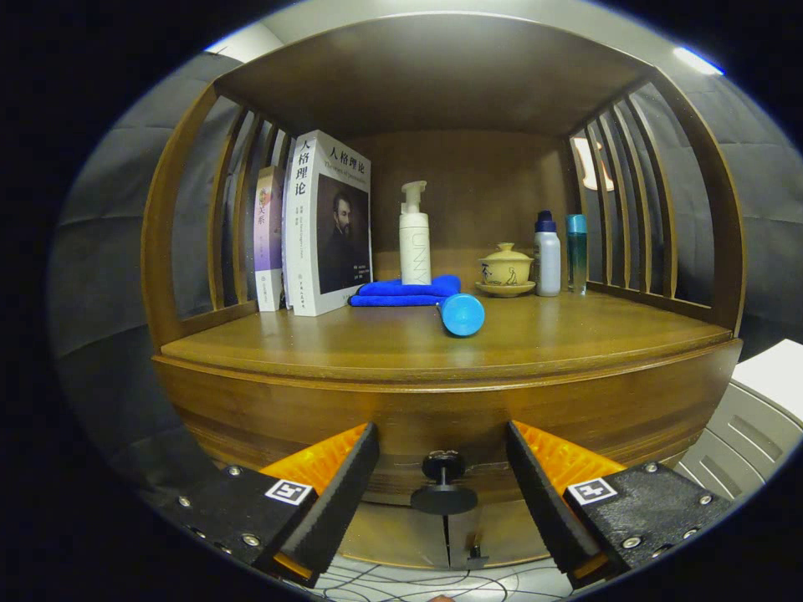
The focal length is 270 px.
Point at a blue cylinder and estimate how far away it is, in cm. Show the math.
Location: (460, 314)
Opposite edges: (441, 322), (483, 308)
Span in pixels = √((483 - 441)² + (322 - 308)²) = 44 px
True span ≈ 3.4 cm
Depth = focal length · true span / span in pixels = 270 · 3.4 / 44 = 20.9 cm
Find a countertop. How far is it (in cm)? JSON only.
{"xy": [551, 339], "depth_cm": 18.6}
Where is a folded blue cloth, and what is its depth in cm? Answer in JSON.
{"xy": [401, 290], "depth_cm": 34.3}
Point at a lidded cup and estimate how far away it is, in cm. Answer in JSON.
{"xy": [506, 269], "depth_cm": 35.6}
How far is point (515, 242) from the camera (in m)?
0.48
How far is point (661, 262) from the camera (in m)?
0.25
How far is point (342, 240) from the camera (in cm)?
34.1
